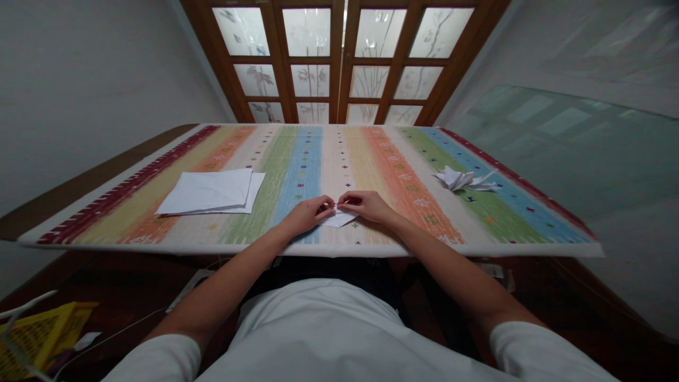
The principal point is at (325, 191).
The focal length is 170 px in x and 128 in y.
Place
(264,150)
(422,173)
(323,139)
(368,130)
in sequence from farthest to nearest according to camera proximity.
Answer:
(368,130)
(323,139)
(264,150)
(422,173)

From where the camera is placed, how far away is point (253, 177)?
0.532 meters

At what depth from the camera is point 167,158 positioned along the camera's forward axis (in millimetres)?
641

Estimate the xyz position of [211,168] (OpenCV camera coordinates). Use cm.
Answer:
(-39.5, -10.8, 57.4)

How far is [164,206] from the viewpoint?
421 mm

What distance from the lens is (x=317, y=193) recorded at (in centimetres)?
48.4

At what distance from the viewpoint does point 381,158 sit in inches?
25.22

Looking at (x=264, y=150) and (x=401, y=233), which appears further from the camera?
(x=264, y=150)

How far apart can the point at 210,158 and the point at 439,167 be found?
33.60 inches

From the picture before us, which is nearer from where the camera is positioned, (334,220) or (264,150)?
(334,220)

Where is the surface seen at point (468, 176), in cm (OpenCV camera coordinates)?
(39.3, -5.8, 45.3)

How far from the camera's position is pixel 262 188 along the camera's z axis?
0.496 m

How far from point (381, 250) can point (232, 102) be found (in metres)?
2.618

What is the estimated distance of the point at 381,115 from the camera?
2.118 metres

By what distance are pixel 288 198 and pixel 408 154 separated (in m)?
0.537

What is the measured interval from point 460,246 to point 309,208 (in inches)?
13.97

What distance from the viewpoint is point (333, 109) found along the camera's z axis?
2.116 meters

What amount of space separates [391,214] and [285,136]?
2.260 feet

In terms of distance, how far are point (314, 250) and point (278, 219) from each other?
13.7cm

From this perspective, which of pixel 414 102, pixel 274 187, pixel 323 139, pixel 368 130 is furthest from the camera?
pixel 414 102

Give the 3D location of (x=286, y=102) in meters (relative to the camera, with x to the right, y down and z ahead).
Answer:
(-0.458, -1.425, 1.972)

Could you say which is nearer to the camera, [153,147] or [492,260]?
[153,147]

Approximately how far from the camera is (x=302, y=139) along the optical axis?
0.760 m
